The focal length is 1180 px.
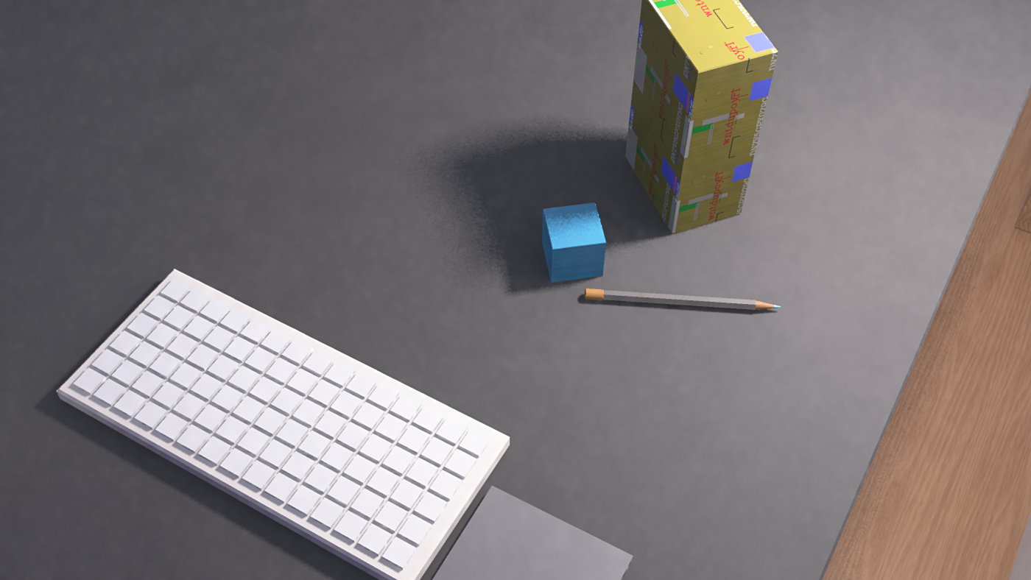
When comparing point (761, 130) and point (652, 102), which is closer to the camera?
point (652, 102)

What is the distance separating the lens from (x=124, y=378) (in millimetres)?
846

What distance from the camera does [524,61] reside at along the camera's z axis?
107.8 centimetres

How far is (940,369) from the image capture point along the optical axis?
5.592 ft

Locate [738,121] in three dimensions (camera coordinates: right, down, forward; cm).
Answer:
(16.5, -12.5, 87.0)

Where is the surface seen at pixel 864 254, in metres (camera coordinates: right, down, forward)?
(0.278, -0.028, 0.939)

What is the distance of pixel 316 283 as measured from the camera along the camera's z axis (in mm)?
921

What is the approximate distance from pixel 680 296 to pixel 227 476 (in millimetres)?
358

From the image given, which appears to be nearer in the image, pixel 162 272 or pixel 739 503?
pixel 739 503

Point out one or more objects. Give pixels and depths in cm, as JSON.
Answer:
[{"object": "pencil", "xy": [676, 299], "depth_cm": 90.1}, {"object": "cube", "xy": [573, 242], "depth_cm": 89.2}]

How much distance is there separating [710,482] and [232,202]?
0.451m

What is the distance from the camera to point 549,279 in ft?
3.029

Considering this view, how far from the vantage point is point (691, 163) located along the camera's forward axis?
2.913 ft

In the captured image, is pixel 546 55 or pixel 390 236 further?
pixel 546 55

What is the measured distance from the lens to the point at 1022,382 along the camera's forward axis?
66.59 inches

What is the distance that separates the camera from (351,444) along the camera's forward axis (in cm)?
81.3

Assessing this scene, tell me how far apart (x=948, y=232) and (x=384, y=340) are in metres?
0.461

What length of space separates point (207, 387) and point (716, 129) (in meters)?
0.415
